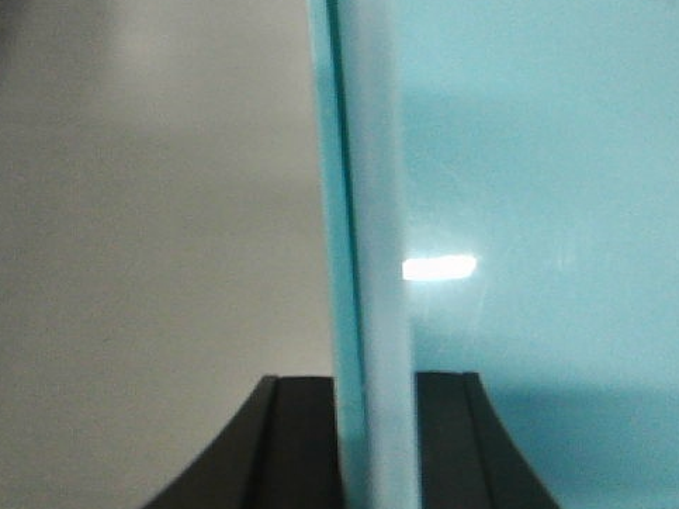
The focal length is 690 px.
<question>the depth at the spot at pixel 592,293? I need it in cm.</question>
<answer>roughly 17.5 cm</answer>
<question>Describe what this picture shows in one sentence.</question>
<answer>A blurry close-up shows the rim and shiny inside of a pale cyan bin beside a plain grey surface, with two dark gripper fingers at the bottom on either side of the rim.</answer>
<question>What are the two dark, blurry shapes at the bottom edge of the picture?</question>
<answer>gripper fingers</answer>
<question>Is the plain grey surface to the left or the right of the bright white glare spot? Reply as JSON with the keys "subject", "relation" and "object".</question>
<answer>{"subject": "grey surface", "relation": "left of", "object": "white glare spot"}</answer>
<question>Which one is farther, camera-wise: the spot at pixel 648,373 or the spot at pixel 437,422?</question>
<answer>the spot at pixel 648,373</answer>
<question>How far from the camera would you say the spot at pixel 603,473 is? I need it in cm.</question>
<answer>roughly 17.5 cm</answer>
<question>How far back from the lens is the pale cyan blue bin near 596,193? I need it in cm.</question>
<answer>roughly 17.5 cm</answer>
